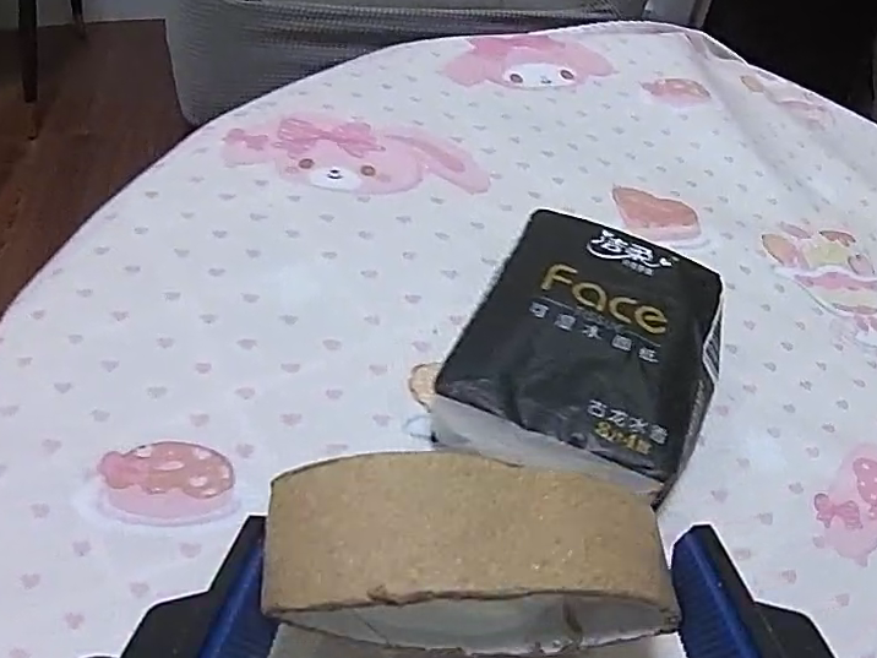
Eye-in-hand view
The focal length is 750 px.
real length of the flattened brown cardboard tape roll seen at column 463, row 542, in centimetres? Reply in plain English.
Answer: About 5.9 cm.
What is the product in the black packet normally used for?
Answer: Wiping the face or hands
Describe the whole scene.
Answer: A gripper with blue and black jaws is at a brown cardboard ring, above a surface covered with a pale cloth printed with pink hearts, cakes and cartoon characters. A black pack with the word "Face" on it lies just beyond the ring. A dark wooden floor and a grey piece of fabric-covered furniture can be seen in the background.
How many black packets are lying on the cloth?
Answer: There is one black packet on the cloth.
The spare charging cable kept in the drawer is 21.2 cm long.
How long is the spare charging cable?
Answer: The spare charging cable is 21.2 cm long.
